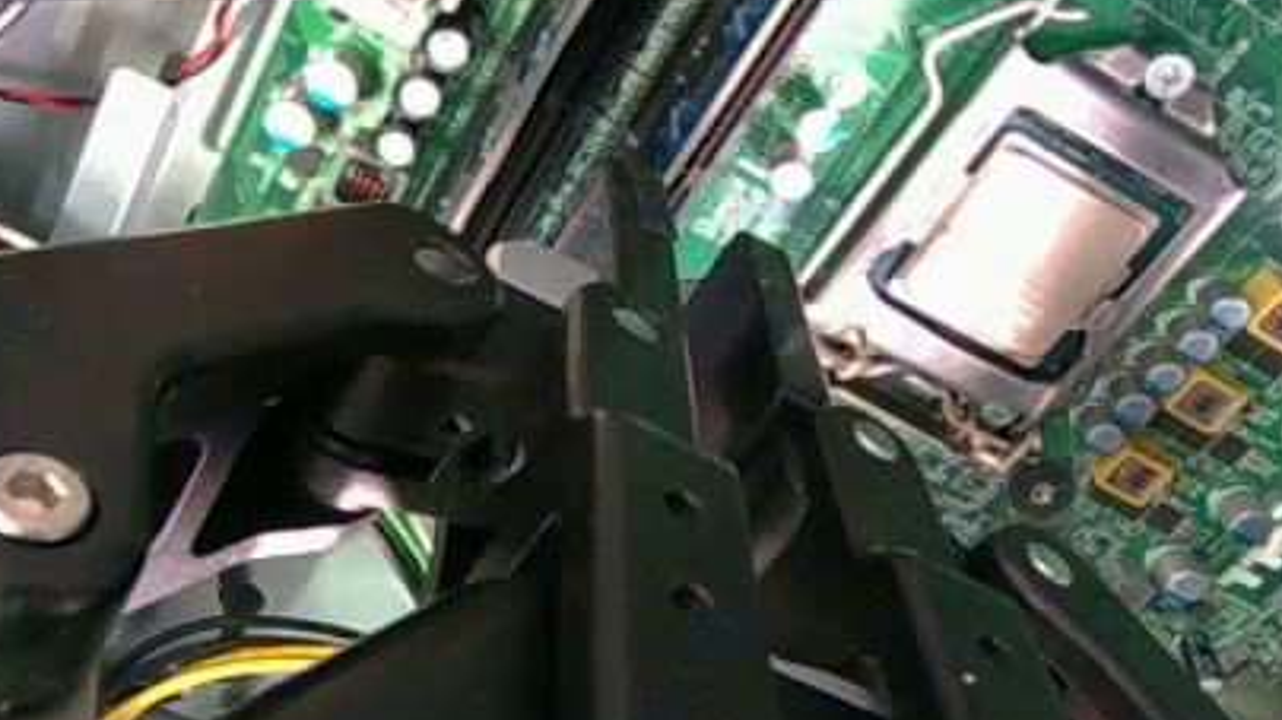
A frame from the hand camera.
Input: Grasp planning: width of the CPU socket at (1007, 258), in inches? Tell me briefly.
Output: The CPU socket at (1007, 258) is roughly 2.5 inches across.
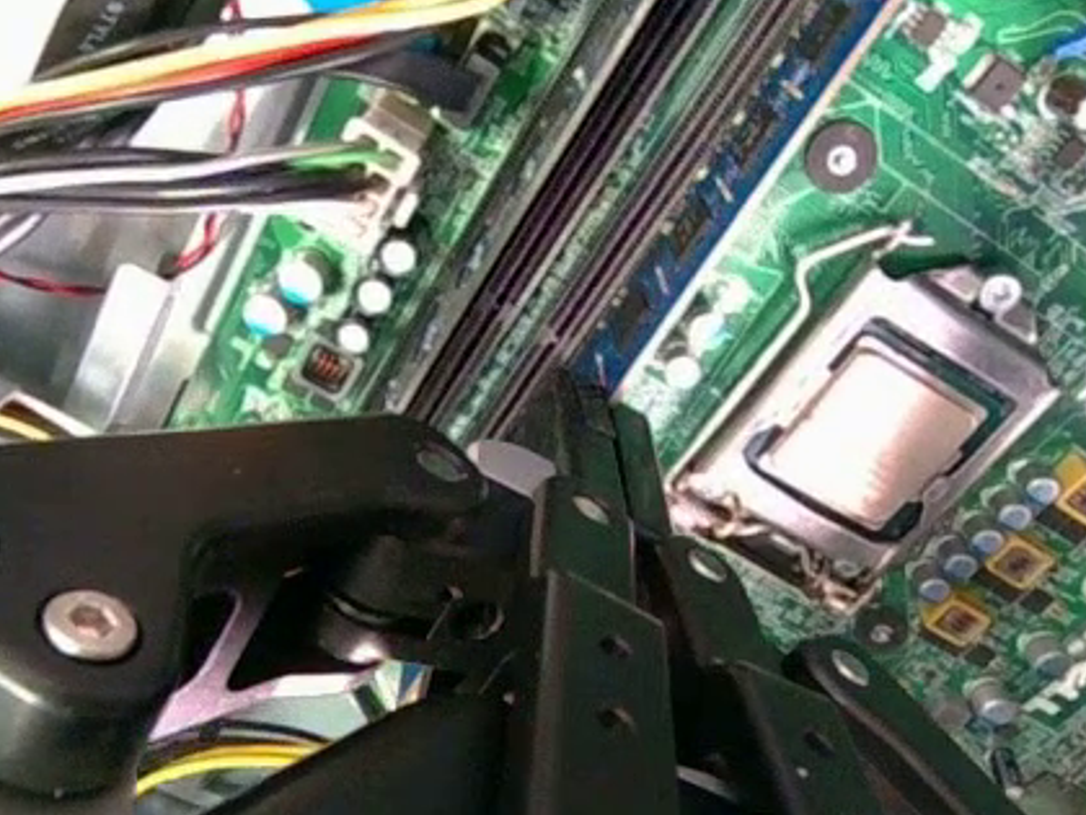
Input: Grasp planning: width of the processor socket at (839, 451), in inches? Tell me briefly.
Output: The processor socket at (839, 451) is roughly 2.5 inches across.
